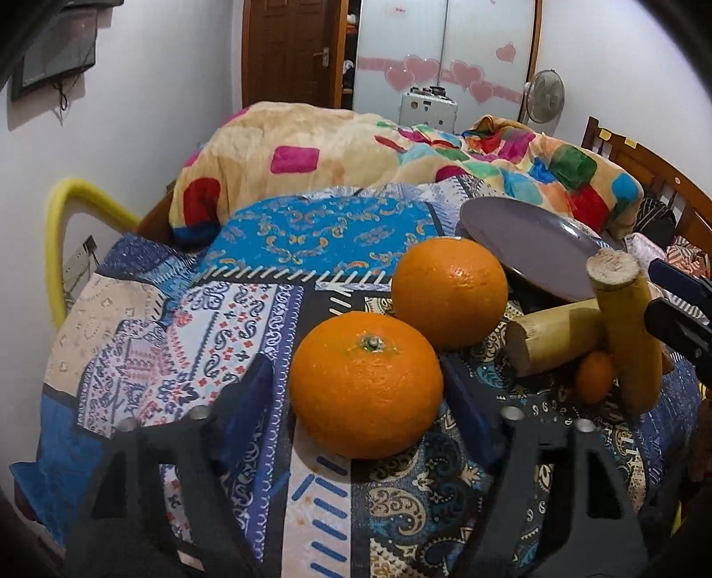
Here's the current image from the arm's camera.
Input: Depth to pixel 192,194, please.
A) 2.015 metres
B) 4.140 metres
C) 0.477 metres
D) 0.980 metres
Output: C) 0.477 metres
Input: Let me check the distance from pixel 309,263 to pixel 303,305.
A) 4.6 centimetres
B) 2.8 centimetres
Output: A) 4.6 centimetres
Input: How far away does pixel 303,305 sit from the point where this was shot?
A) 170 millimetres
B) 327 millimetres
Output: A) 170 millimetres
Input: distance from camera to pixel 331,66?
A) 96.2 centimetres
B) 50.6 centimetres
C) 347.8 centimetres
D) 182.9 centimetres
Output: D) 182.9 centimetres
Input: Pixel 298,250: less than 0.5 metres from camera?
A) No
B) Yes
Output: B) Yes
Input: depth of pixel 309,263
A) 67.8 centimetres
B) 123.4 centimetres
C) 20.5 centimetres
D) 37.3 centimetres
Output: C) 20.5 centimetres
